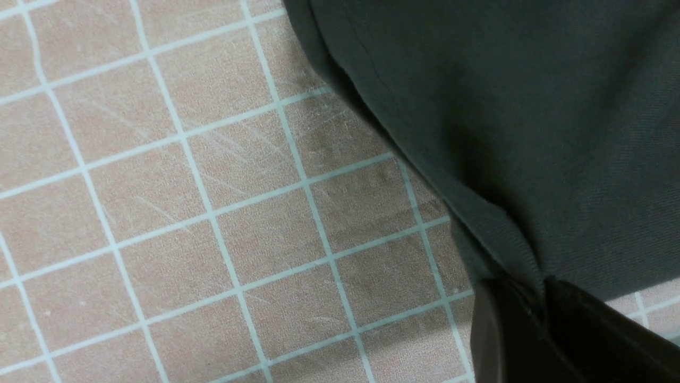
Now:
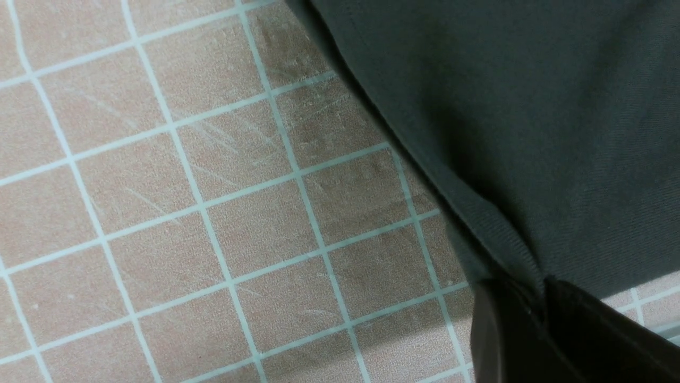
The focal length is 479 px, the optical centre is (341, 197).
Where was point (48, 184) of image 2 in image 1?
[61, 192]
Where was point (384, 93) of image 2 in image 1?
[390, 103]
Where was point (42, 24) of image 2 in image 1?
[56, 37]
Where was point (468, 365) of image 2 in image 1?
[472, 370]
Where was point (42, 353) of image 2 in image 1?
[54, 359]
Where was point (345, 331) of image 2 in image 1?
[352, 338]
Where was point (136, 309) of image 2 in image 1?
[146, 316]
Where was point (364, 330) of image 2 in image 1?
[371, 338]
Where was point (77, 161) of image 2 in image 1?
[90, 171]
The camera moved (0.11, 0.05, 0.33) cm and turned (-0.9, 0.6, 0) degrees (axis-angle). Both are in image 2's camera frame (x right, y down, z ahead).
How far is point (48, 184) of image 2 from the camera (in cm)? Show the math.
Same point in image 1: (61, 192)
Lens distortion: small
With the camera's turn undone = (61, 192) rotated by (0.9, -0.6, 0) degrees = (54, 184)
Parallax in x = 54 − 48 = 6 px, too small to triangulate
Estimated depth ≈ 22.4 cm
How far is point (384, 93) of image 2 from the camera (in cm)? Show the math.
Same point in image 1: (390, 103)
Lens distortion: small
With the camera's turn undone = (390, 103) rotated by (0.9, -0.6, 0) degrees = (385, 95)
Parallax in y = 95 − 93 = 2 px, too small to triangulate
Estimated depth ≈ 23.2 cm
